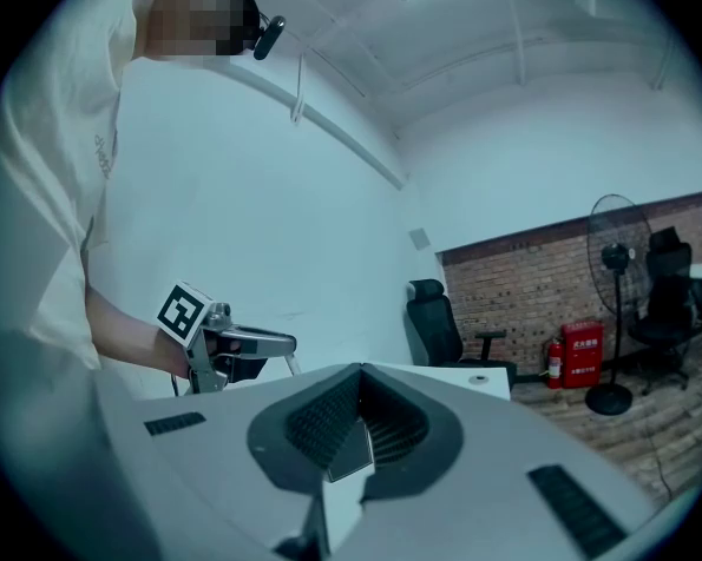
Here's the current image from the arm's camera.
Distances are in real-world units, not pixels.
- spatial distance the point at (476, 279) to the point at (386, 311): 112 centimetres
- the point at (417, 350) depth: 130 centimetres
- point-to-point distance the point at (417, 350)–the point at (518, 345): 104 centimetres
- nearer the camera, the point at (386, 311) or the point at (316, 192): the point at (316, 192)
